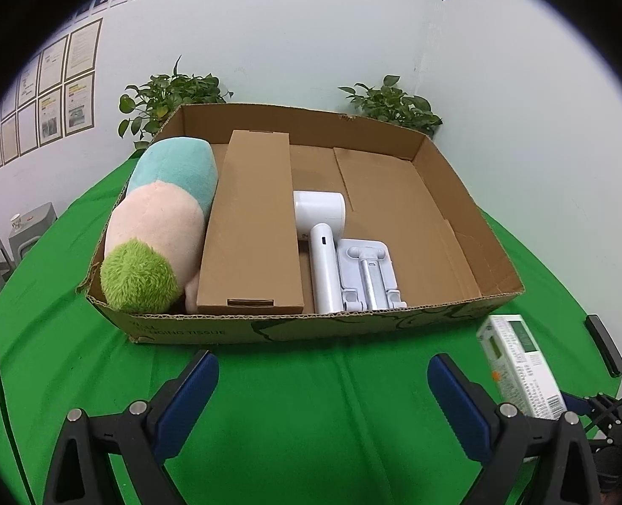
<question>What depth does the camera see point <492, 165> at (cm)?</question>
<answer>69.6</answer>
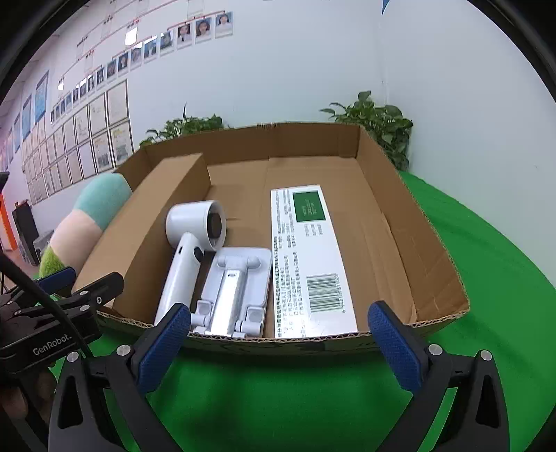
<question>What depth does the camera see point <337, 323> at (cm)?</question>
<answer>17.5</answer>
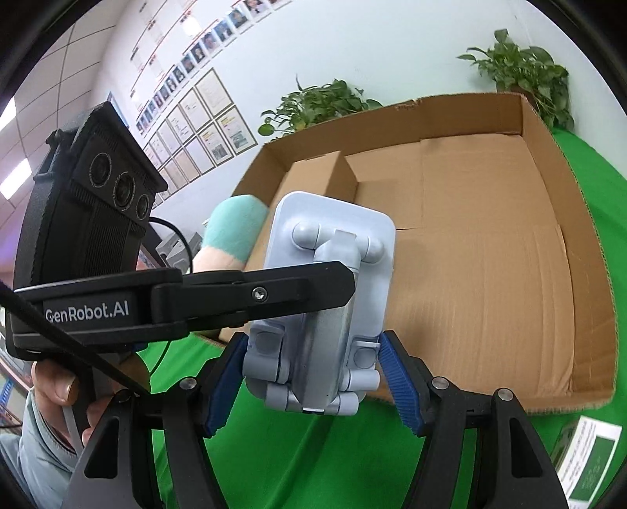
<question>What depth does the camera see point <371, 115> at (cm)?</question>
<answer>30.4</answer>
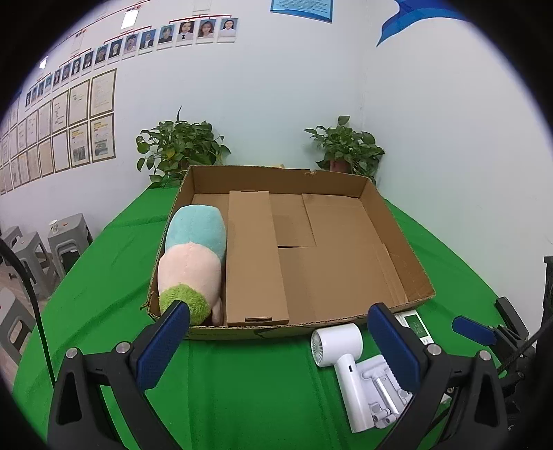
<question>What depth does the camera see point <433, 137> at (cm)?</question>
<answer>63.9</answer>
